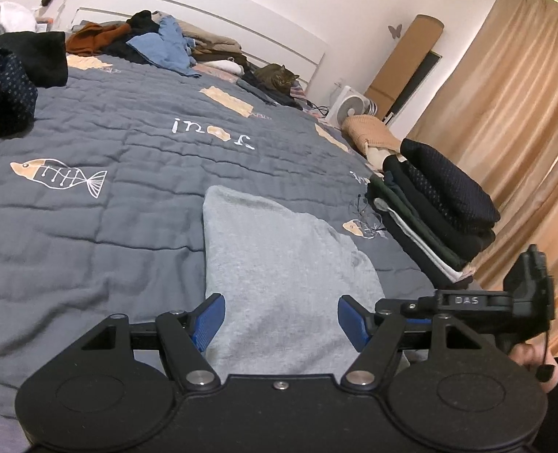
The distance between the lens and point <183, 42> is 974 mm.
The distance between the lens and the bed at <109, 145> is 339 mm.
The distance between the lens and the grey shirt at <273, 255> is 276 mm.
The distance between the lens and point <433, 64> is 1580 mm.
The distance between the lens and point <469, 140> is 1311 mm.
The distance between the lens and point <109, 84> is 515 mm.
